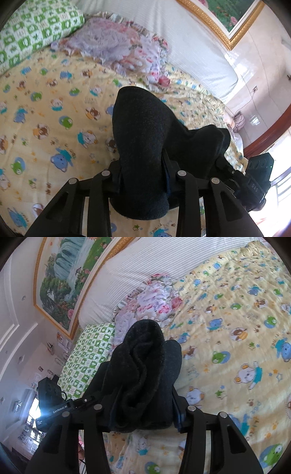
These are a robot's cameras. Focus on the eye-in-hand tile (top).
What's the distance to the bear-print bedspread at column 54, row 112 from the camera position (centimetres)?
It's roughly 15.2 cm from the lens.
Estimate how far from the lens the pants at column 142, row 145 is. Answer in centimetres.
The camera is 9.6 cm from the pants at column 142, row 145.
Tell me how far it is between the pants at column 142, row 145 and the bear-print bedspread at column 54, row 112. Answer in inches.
Estimated: 6.7 in.
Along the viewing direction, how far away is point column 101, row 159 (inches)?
6.2 in or so.
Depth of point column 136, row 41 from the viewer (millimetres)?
348 mm, roughly.
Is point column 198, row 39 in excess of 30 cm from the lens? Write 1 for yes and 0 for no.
1
